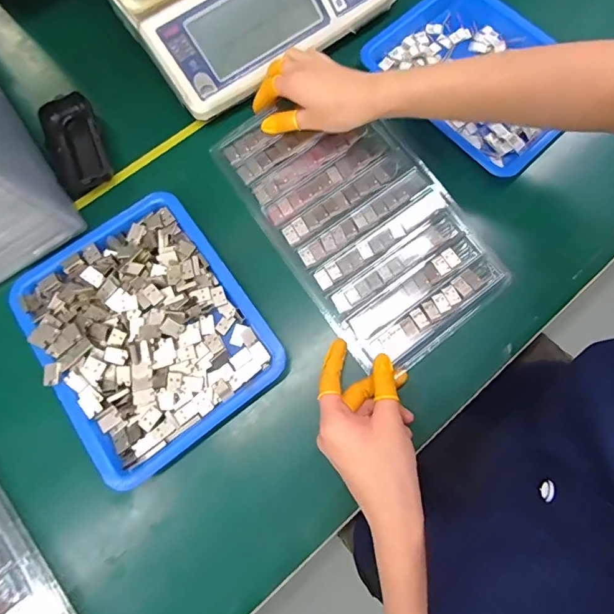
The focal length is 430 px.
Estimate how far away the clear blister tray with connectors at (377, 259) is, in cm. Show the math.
Edges: (255, 116), (431, 351)
Actual size: about 29.4 cm
Apparent size = sqrt((431 - 255)^2 + (351 - 116)^2) = 294 px
Distance = focal length * actual size / apparent size = 430 * 29.4 / 294 = 43.0 cm
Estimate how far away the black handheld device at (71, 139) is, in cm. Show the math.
Edges: (55, 98), (90, 191)
Actual size: about 10.4 cm
Apparent size = sqrt((90 - 55)^2 + (191 - 98)^2) = 99 px
Distance = focal length * actual size / apparent size = 430 * 10.4 / 99 = 45.2 cm
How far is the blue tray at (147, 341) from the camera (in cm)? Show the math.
Edges: (70, 243), (202, 439)
Actual size: about 21.5 cm
Apparent size = sqrt((202 - 70)^2 + (439 - 243)^2) = 236 px
Distance = focal length * actual size / apparent size = 430 * 21.5 / 236 = 39.2 cm
